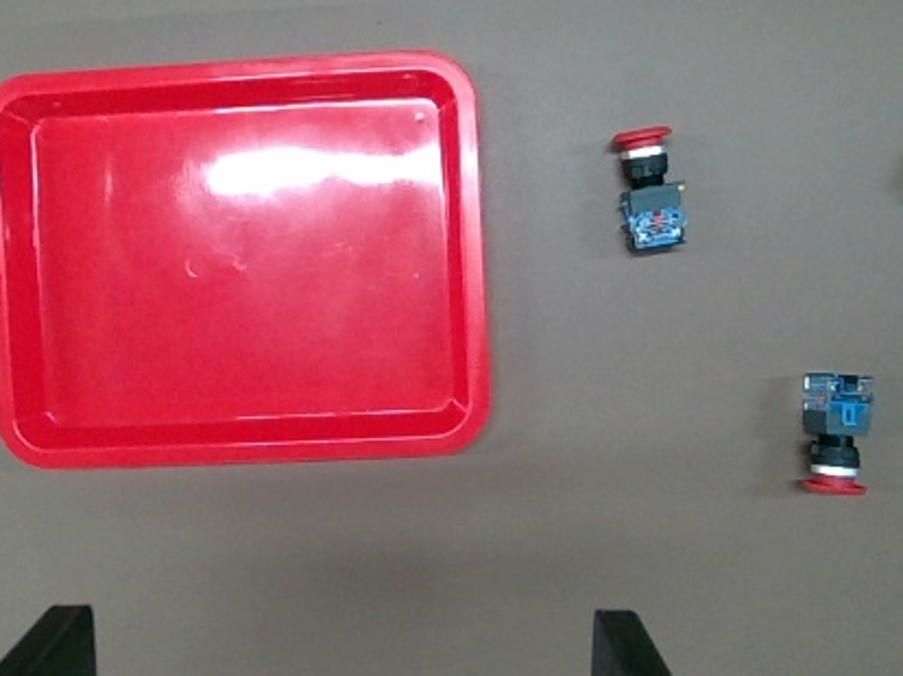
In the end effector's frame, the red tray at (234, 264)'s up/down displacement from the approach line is 5.5 centimeters up.
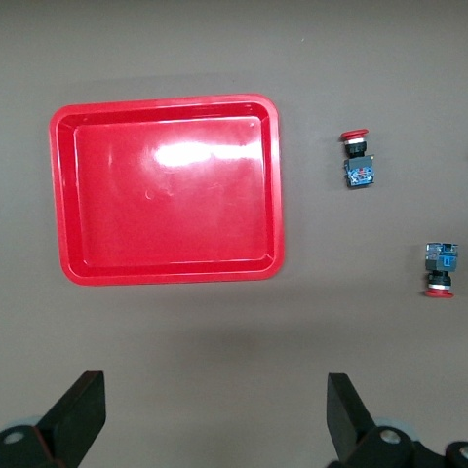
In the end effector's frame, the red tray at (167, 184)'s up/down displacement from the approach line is 10.7 centimeters up.
